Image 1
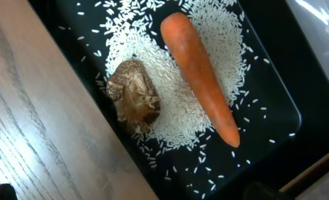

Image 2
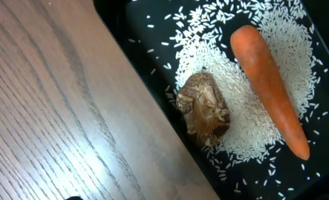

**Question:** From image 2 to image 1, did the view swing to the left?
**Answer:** no

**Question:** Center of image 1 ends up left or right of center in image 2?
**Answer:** right

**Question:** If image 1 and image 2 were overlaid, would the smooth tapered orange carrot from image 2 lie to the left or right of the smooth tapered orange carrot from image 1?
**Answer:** right

